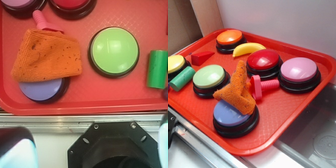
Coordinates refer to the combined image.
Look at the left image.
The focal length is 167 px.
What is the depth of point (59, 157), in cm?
29.6
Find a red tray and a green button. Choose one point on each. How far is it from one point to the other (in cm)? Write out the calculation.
Red tray: pixel (98, 103), depth: about 28.7 cm
Green button: pixel (114, 51), depth: about 26.6 cm
Gap across the image: about 9.0 cm
Depth gap = 28.7 - 26.6 = 2.1 cm
Distance = sqrt(gap across the image^2 + depth gap^2) = sqrt(9.0^2 + 2.1^2) = 9.2 cm
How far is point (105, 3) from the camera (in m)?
0.291
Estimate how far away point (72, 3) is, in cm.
26.1
